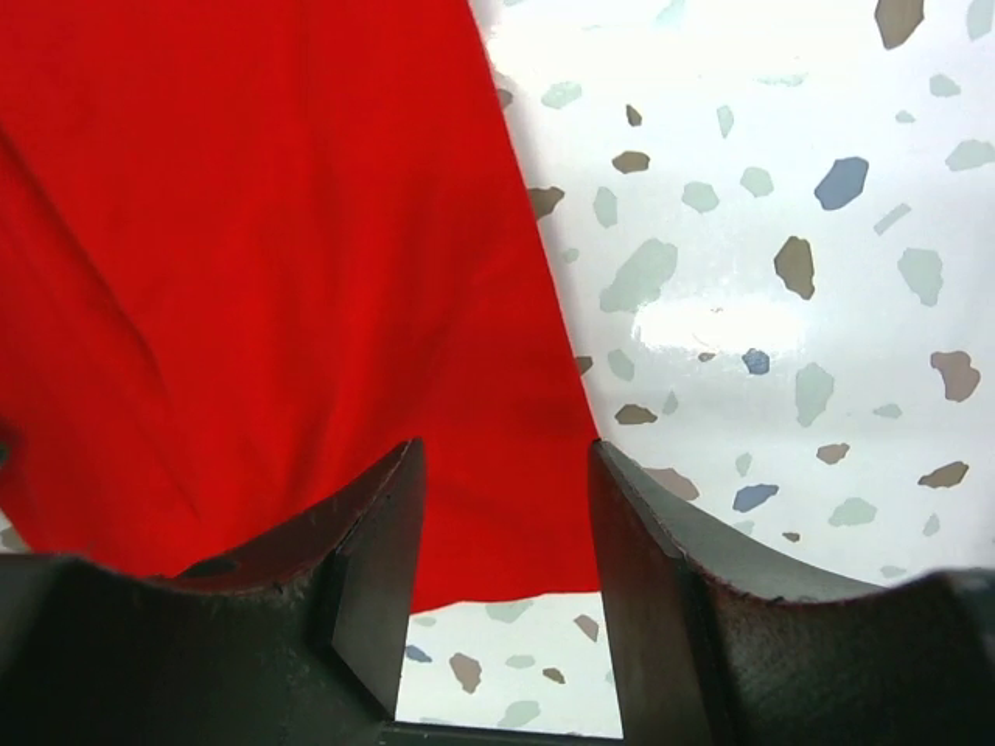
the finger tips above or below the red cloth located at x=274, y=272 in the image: below
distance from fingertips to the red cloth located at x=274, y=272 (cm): 9.8
